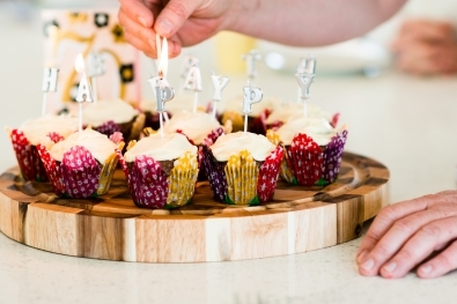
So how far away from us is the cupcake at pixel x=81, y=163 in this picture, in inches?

Roughly 46.4 inches from the viewpoint.

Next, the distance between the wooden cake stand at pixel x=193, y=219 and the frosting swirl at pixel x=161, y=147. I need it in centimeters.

approx 8.4 centimeters

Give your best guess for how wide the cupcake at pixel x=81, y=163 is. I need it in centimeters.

7.4 centimeters or so.

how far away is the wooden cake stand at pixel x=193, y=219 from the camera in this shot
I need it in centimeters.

I'd estimate 111.6 centimeters.

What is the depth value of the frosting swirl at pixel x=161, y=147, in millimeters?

1166 millimeters or so.

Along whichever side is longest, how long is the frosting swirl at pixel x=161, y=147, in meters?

I'd say 0.062 meters.

